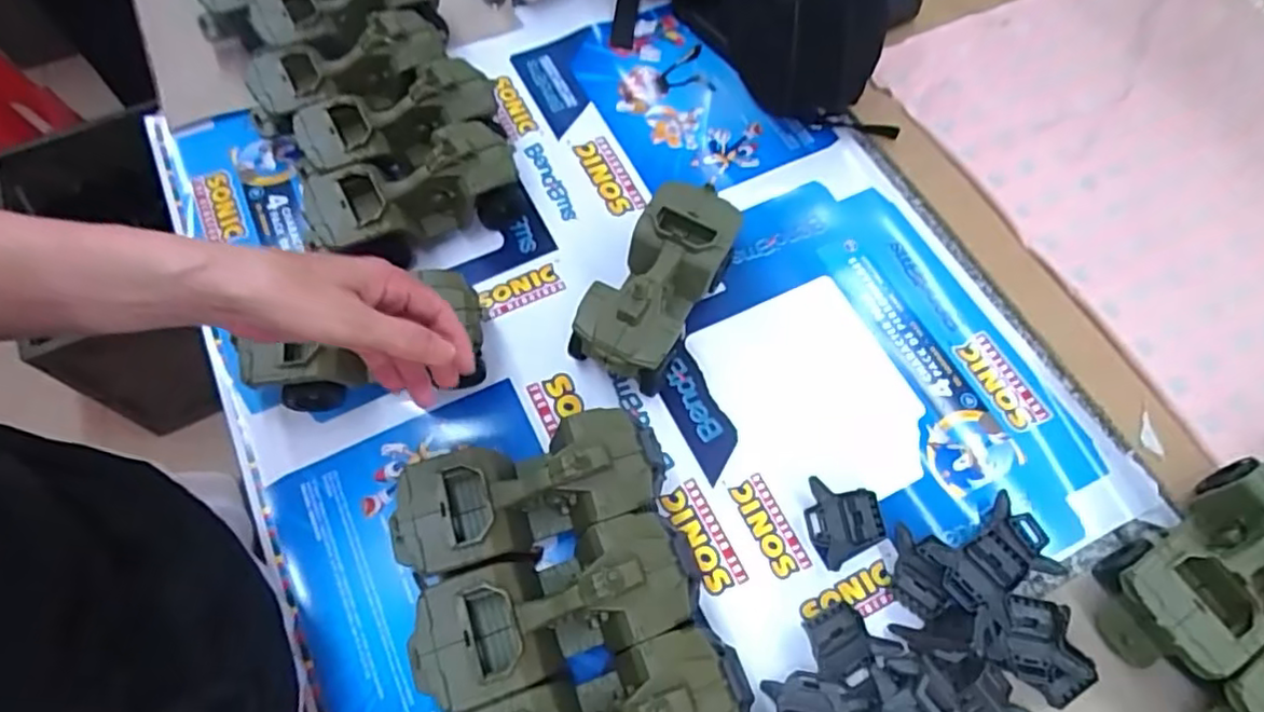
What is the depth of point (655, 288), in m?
0.540
